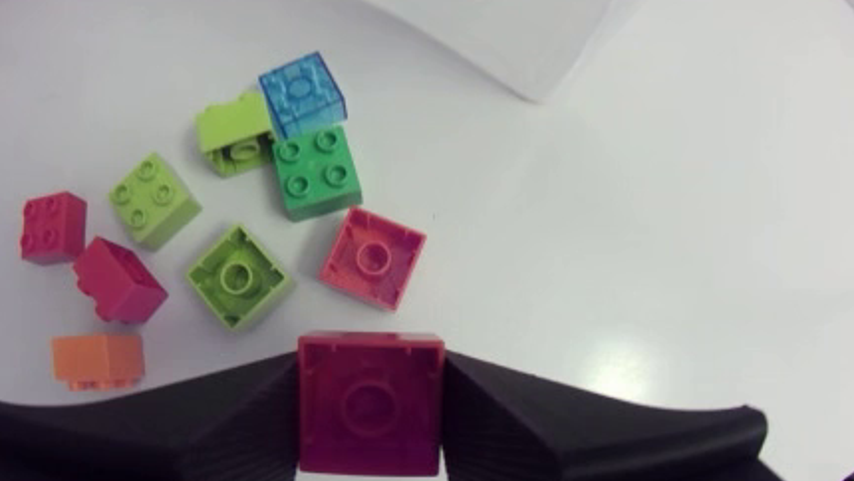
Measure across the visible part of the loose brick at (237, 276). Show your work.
True size ≈ 3.2 cm
Edges: (207, 305), (264, 252)
Apparent size = √((264 - 207)² + (305 - 252)²) = 78 px
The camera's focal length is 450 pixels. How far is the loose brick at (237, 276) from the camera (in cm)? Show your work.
Distance from the camera = focal length × true size / apparent size = 450 × 3.2 / 78 = 18.5 cm
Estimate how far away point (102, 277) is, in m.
0.162
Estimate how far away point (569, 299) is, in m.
0.189
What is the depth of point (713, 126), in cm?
21.0
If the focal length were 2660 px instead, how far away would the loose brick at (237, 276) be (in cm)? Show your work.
Distance from the camera = focal length × true size / apparent size = 2660 × 3.2 / 78 = 109.1 cm
